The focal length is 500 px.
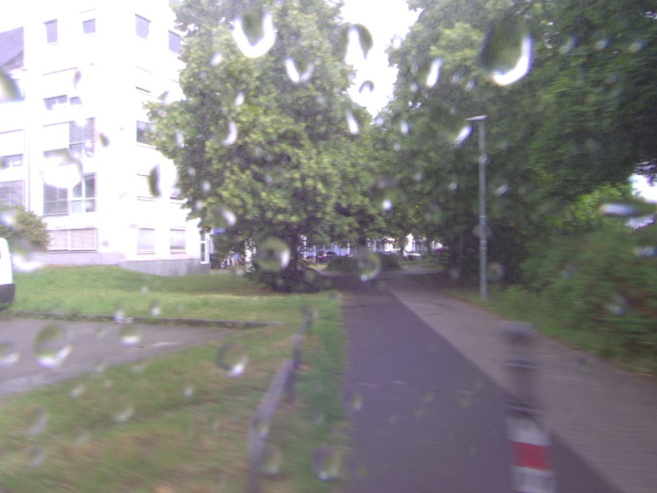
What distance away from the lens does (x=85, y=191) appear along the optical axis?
29.0 m

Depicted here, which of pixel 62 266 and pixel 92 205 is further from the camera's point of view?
pixel 92 205

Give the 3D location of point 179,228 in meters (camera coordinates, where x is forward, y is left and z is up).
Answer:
(31.98, 9.62, 1.09)

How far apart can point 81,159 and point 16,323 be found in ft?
69.9

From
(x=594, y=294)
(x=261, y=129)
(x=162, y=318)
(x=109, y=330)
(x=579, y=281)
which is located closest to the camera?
(x=594, y=294)

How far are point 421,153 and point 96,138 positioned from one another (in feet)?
67.1

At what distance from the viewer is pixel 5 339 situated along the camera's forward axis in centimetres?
815

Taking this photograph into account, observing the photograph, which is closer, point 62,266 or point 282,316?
point 282,316

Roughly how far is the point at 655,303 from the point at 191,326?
7272mm

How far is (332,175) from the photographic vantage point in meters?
14.3

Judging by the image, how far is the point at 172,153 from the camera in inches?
595

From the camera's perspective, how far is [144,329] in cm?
904

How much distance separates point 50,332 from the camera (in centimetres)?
887

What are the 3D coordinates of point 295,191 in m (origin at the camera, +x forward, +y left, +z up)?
(14.75, 0.98, 1.56)

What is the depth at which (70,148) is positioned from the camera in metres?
29.3

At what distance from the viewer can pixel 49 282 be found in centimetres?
1839

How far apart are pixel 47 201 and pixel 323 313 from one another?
2608 centimetres

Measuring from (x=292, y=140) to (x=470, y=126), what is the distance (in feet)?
18.5

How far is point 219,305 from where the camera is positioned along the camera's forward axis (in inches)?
477

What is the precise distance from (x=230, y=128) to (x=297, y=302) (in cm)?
513

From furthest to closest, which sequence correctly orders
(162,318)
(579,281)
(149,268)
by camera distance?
(149,268) > (162,318) > (579,281)

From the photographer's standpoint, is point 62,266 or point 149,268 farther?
point 149,268

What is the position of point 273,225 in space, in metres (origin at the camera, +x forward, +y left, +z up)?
(14.79, 1.64, 0.61)
